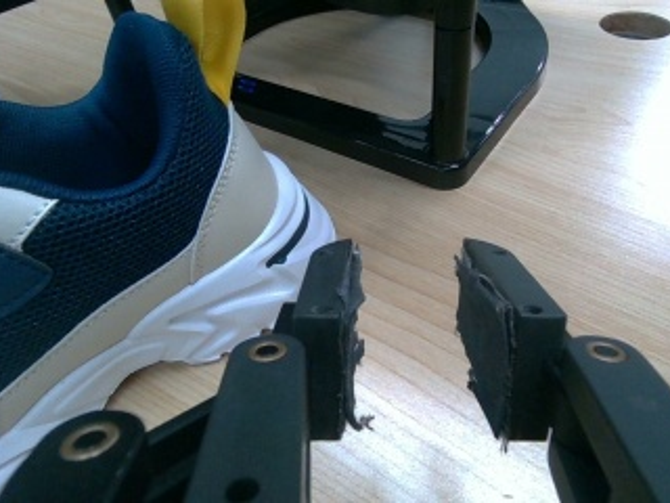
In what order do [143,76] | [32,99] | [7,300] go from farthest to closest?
[32,99], [143,76], [7,300]

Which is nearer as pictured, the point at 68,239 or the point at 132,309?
the point at 68,239

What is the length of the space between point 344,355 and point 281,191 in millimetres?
105

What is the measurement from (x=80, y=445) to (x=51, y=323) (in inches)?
3.35

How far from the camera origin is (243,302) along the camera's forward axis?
16.5 centimetres

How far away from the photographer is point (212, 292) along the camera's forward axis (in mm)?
157

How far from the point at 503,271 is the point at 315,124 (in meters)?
0.192

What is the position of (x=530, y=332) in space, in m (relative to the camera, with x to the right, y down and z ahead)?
(0.031, 0.013, 0.070)

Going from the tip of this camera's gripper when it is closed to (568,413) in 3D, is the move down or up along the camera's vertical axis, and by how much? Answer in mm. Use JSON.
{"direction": "down", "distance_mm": 19}

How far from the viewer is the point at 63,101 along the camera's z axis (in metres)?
0.335

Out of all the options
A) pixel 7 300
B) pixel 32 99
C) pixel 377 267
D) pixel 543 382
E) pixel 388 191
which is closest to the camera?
pixel 543 382

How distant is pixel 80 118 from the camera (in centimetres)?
16.0

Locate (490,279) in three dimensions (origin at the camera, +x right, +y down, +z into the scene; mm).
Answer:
(29, 5, 83)

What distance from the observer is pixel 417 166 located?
0.729 ft

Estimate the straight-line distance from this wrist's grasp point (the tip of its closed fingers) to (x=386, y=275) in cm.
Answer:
8.1

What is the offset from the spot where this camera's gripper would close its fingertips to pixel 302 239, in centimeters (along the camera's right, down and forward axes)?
(-2.9, -1.1, 6.4)

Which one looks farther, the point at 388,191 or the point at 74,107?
the point at 388,191

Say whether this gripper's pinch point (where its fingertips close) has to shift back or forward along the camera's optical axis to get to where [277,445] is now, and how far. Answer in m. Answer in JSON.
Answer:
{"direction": "back", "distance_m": 0.058}

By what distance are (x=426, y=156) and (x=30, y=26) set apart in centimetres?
42.8

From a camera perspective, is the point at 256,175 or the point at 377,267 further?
the point at 377,267

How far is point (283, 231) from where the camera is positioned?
0.169m

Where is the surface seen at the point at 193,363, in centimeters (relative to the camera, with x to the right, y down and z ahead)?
(-5.2, 4.2, 17.4)

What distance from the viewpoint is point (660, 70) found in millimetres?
272

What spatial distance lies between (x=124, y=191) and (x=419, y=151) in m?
0.143

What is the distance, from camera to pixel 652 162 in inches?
8.54

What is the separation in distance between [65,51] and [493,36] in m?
0.345

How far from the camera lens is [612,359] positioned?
6.4cm
